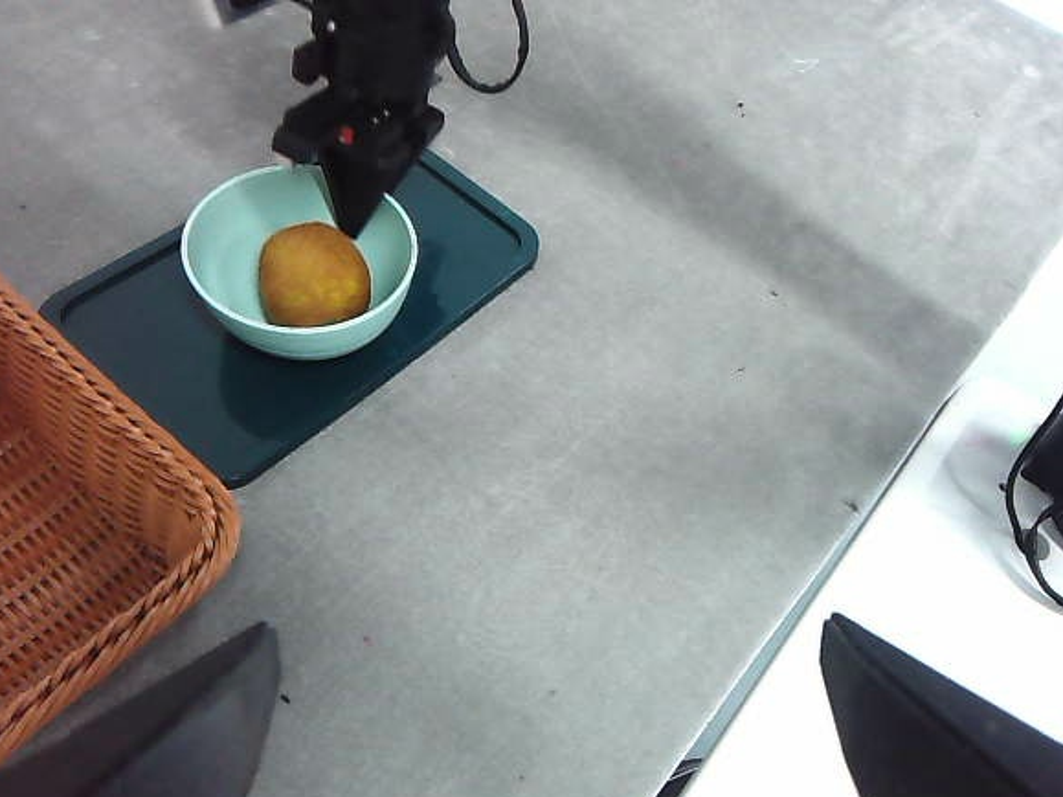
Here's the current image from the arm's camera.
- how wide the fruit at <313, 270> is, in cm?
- Approximately 5.9cm.
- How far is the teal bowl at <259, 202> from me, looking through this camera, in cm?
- Approximately 47.3cm.
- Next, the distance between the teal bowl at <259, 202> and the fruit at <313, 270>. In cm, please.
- Approximately 5.9cm.
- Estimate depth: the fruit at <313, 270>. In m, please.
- Approximately 0.452m.
